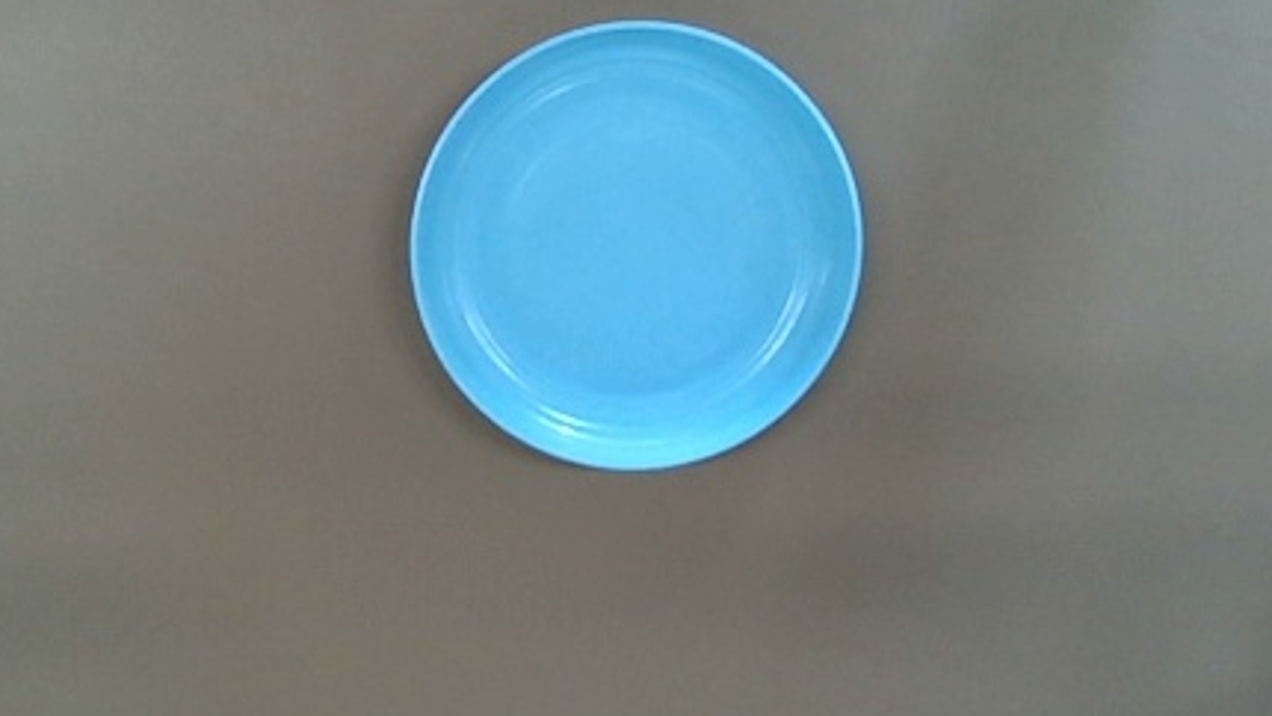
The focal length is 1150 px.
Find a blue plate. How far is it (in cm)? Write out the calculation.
Location: (640, 202)
Endpoints: (412, 245), (862, 245)
Size in pixels = 862 - 412 = 450 px
Actual size ≈ 20.1 cm
Depth = focal length * actual size / size in pixels = 1150 * 20.1 / 450 = 51.4 cm
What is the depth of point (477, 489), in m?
0.552
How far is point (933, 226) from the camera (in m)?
0.520
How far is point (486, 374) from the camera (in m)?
0.534
